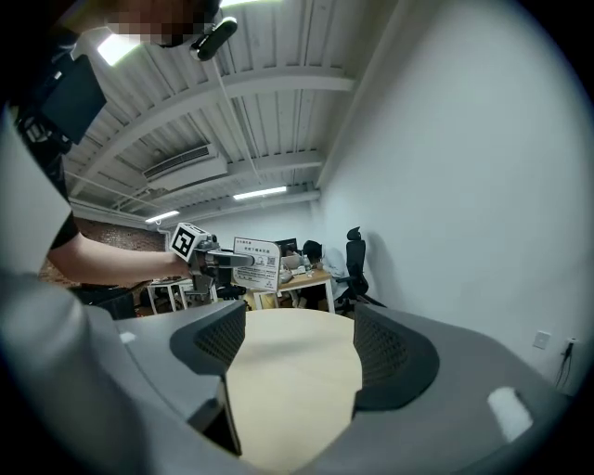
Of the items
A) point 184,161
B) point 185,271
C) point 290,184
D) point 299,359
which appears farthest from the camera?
point 290,184

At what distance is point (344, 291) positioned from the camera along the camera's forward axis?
4.755 feet

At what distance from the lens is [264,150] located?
2.303 metres

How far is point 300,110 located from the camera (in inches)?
60.89

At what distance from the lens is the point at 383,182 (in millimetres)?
1246

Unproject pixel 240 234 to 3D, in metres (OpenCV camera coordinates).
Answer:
(-1.813, -0.071, 4.134)

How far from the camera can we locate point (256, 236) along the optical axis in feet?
13.717

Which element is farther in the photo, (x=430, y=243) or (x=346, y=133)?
(x=346, y=133)

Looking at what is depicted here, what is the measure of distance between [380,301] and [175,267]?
6.787ft

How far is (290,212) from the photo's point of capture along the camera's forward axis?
4.234m

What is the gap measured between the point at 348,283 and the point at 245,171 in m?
2.515

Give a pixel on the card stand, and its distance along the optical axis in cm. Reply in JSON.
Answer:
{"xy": [258, 264], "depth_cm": 31.1}

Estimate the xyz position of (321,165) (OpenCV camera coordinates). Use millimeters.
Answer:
(438, -1426, 2626)

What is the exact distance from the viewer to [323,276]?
1.296m

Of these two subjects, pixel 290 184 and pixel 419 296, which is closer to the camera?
pixel 419 296

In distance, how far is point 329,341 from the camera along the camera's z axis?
381mm

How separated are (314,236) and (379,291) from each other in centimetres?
275.3

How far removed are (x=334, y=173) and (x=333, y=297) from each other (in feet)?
6.749
